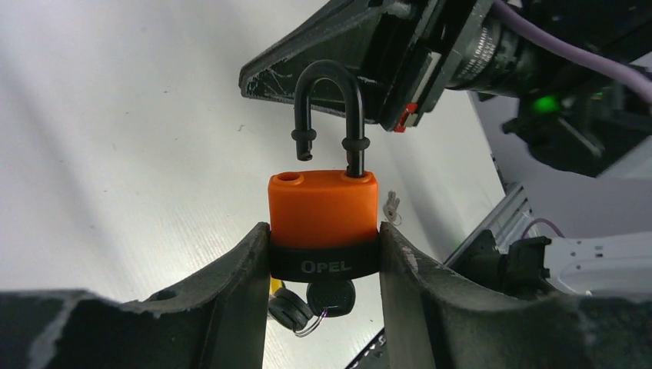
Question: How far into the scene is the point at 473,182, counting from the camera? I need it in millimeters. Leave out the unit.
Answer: 640

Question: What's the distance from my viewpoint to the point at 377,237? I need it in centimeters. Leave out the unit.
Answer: 13.2

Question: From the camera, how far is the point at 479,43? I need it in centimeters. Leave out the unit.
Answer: 17.8

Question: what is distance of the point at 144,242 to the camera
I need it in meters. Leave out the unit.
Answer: 0.291

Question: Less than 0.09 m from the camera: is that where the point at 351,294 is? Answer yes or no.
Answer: no

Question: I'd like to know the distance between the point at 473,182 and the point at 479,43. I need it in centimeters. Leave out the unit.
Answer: 50.6

